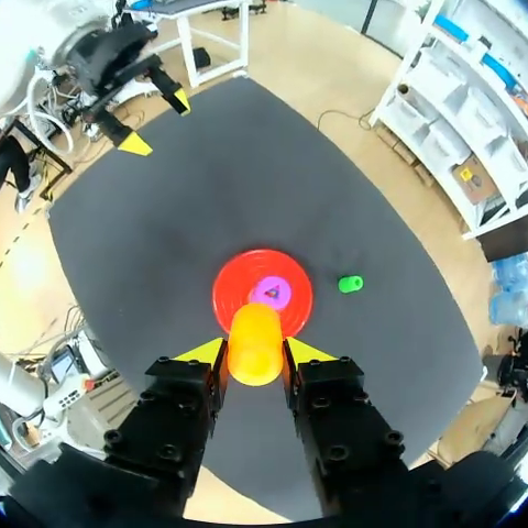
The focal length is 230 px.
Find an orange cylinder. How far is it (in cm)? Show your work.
Pixel: (254, 344)
Opposite edges: (228, 344), (282, 344)
Size in the image = 282 - 228 = 54 px
Actual size ≈ 2.6 cm
Distance from the camera = focal length · actual size / size in the image = 230 · 2.6 / 54 = 11.1 cm
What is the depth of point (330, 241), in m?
0.430
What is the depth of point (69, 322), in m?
1.042
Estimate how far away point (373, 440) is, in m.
0.046
